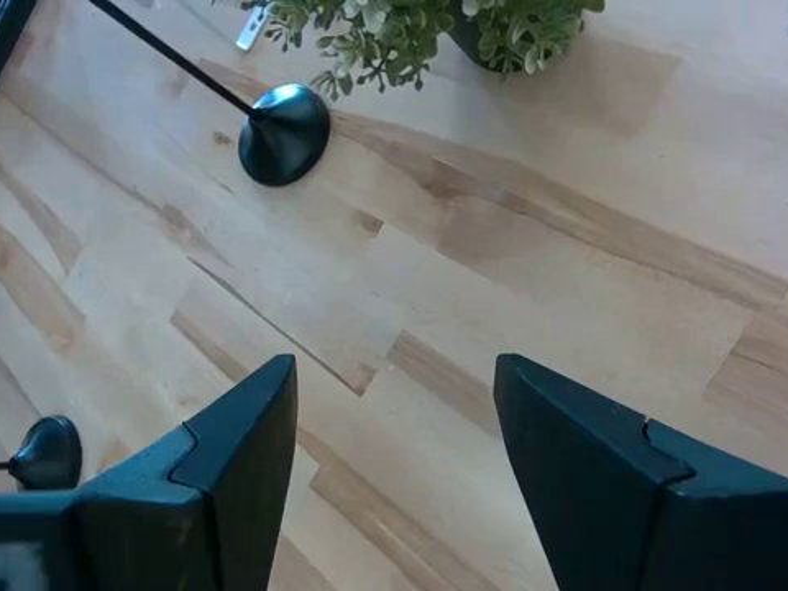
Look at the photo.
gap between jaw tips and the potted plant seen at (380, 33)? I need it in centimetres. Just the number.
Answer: 11.7
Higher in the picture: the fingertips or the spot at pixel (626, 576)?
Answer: the fingertips
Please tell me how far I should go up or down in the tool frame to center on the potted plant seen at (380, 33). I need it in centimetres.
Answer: 7.3 up
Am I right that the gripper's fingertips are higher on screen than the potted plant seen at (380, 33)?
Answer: no
